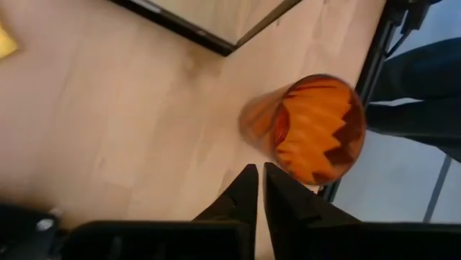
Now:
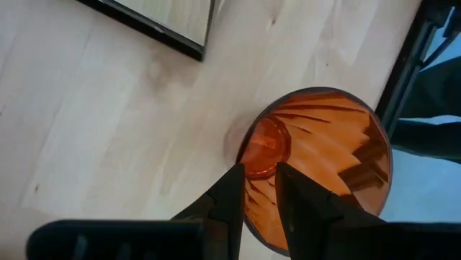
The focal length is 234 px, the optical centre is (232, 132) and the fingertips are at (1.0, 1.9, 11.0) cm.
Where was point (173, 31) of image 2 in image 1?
[213, 35]
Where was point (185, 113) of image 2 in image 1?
[213, 97]
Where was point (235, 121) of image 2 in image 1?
[250, 103]
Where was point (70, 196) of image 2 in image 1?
[128, 168]
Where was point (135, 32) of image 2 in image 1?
[174, 34]
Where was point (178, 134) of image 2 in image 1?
[208, 115]
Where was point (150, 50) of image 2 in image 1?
[186, 48]
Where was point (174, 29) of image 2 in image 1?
[215, 33]
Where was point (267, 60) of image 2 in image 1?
[274, 54]
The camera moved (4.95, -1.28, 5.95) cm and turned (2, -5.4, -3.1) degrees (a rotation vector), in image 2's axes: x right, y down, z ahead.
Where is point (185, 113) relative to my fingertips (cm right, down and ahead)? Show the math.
In image 1: (213, 97)
Lens distortion: small
With the camera's turn undone = (213, 97) rotated by (-2, 5.4, 3.1) degrees = (237, 105)
Disparity in x = 237 − 185 = 52 px
Pixels from centre = 237 − 232 = 5 px
Depth = (focal length × move right − pixels from centre × move ahead) ÷ disparity = (234 × 4.95 − 5 × 5.95) ÷ 52 = (1158.3 − 29.75) ÷ 52 = 1128.55 ÷ 52 = 21.7 cm
Right of the camera = (x − centre x) × depth ÷ focal length = (185 − 232) × 21.7 ÷ 234 = -4.4 cm
Down from the camera = (y − centre y) × depth ÷ focal length = (113 − 132) × 21.7 ÷ 234 = -1.8 cm
Offset = (right, down, depth) − fingertips = (-4.4, -1.8, 21.7) − (1.0, 1.9, 11.0) = (-5.4, -3.7, 10.7) cm
Between the fingers? no
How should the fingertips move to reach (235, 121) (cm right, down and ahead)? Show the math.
In image 1: (250, 103)
Lens distortion: small
With the camera's turn undone = (250, 103) rotated by (-2, 5.4, 3.1) degrees = (274, 113)
Disparity in x = 274 − 235 = 39 px
Pixels from centre = 274 − 232 = 42 px
Depth = (focal length × move right − pixels from centre × move ahead) ÷ disparity = (234 × 4.95 − 42 × 5.95) ÷ 39 = (1158.3 − 249.9) ÷ 39 = 908.4 ÷ 39 = 23.3 cm
Right of the camera = (x − centre x) × depth ÷ focal length = (235 − 232) × 23.3 ÷ 234 = 0.3 cm
Down from the camera = (y − centre y) × depth ÷ focal length = (121 − 132) × 23.3 ÷ 234 = -1.1 cm
Offset = (right, down, depth) − fingertips = (0.3, -1.1, 23.3) − (1.0, 1.9, 11.0) = (-0.7, -3.0, 12.3) cm
Between the fingers? no
